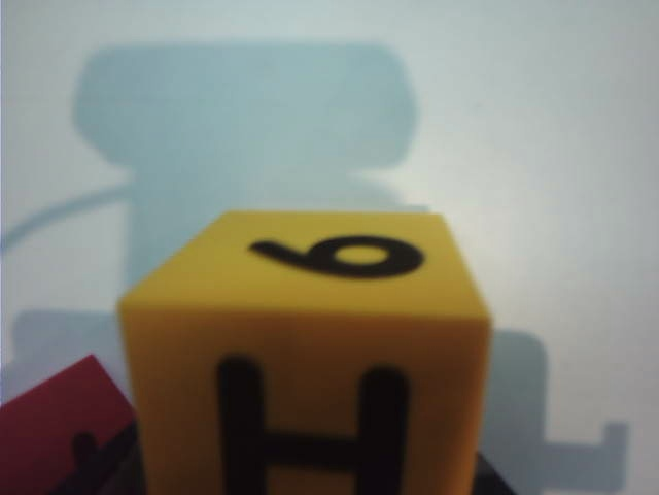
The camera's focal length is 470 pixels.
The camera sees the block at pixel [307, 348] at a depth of 6cm.
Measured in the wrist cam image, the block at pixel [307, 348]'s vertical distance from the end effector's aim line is 4cm up.
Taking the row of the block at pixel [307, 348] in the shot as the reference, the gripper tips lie below it.
